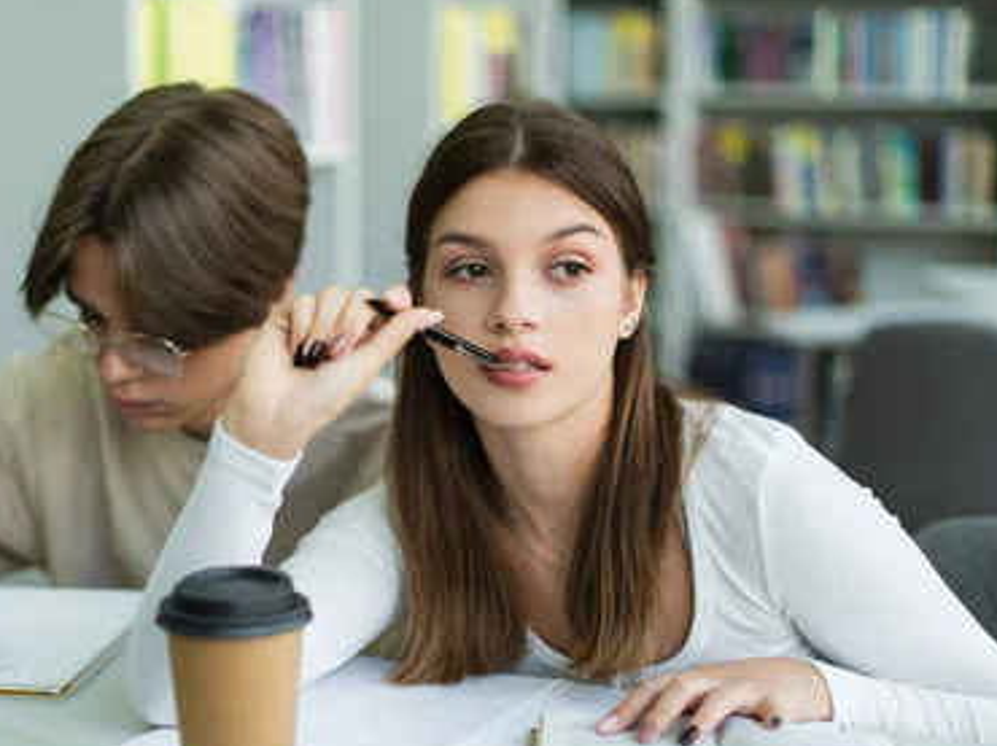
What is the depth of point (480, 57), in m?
4.75
